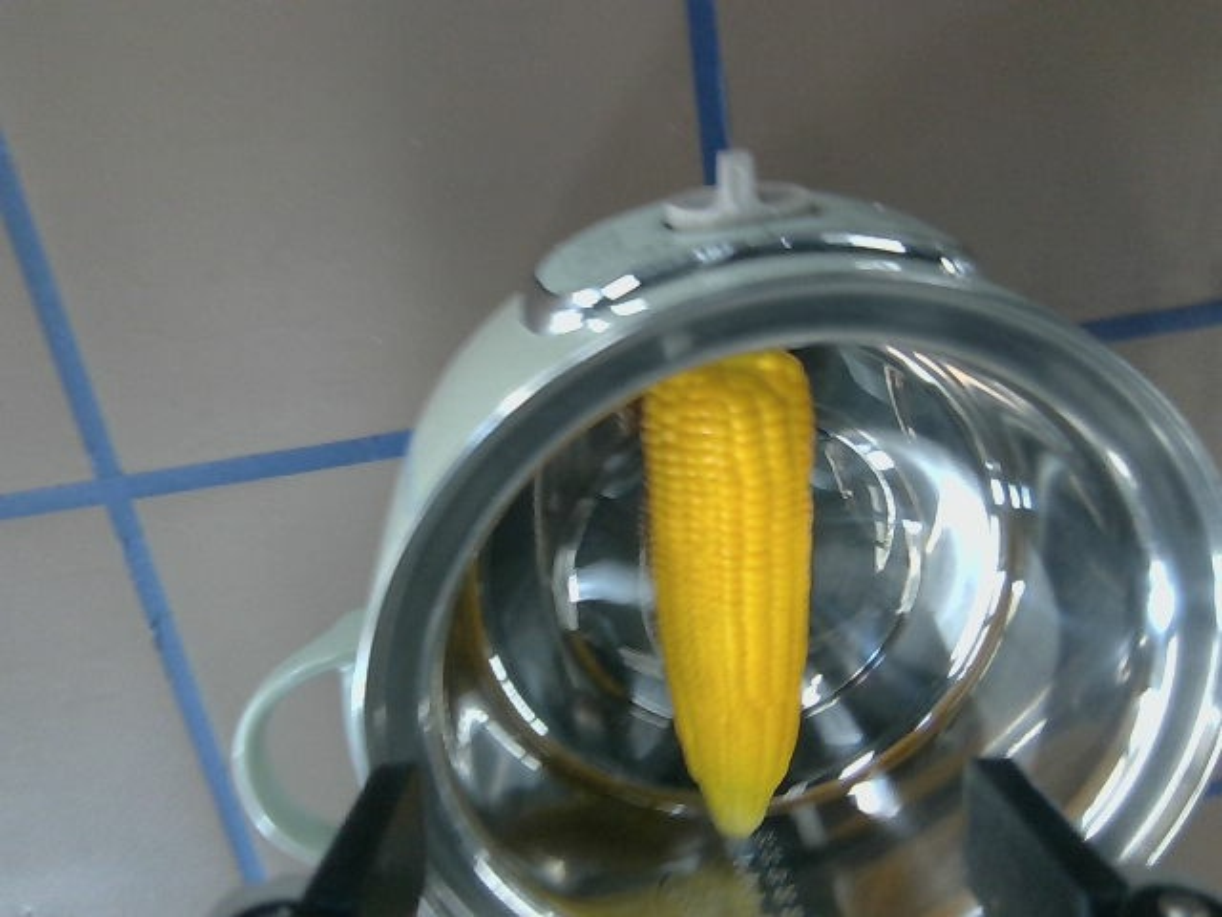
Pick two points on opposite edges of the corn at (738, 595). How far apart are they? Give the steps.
True size ~ 4.7 cm
Opposite edges: (655, 595), (808, 595)
Apparent size = 808 - 655 = 153 px
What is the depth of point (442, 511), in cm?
20.1
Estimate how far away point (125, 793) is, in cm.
37.4
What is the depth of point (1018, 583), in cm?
28.4
